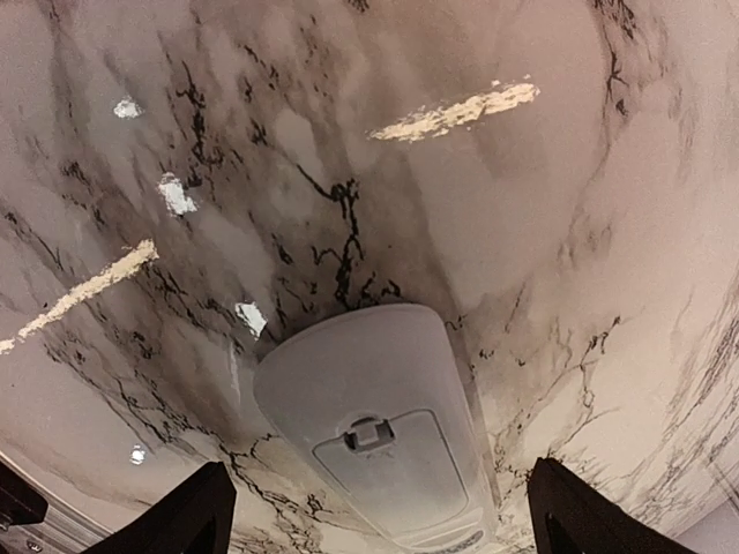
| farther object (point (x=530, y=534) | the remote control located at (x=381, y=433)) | Point (x=530, y=534). |
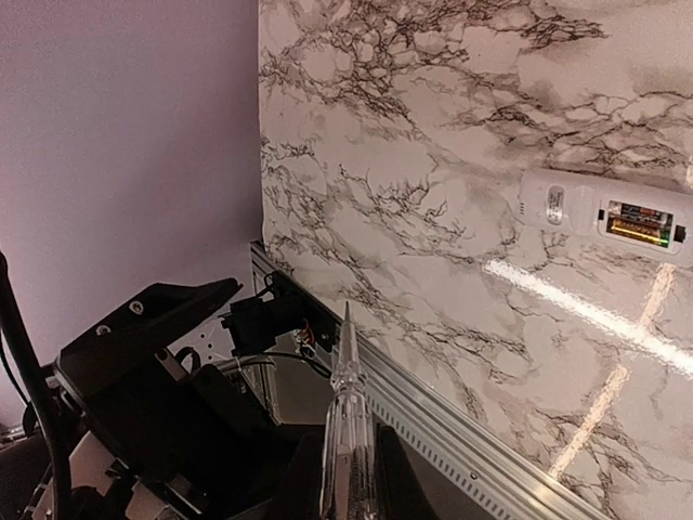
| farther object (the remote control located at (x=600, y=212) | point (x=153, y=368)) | The remote control located at (x=600, y=212). |
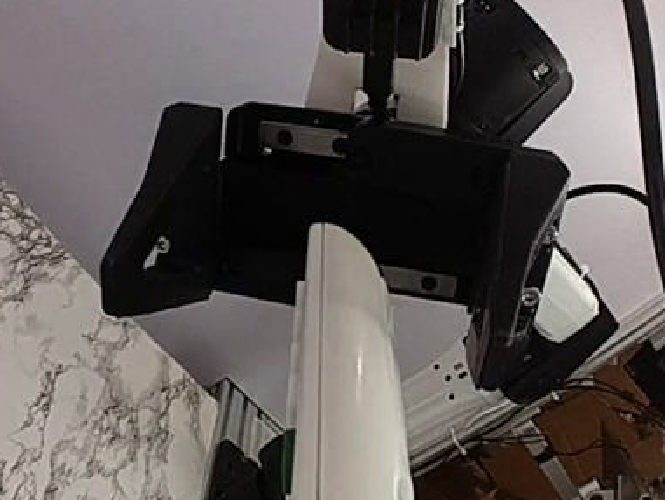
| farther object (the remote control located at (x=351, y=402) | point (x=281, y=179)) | Point (x=281, y=179). |
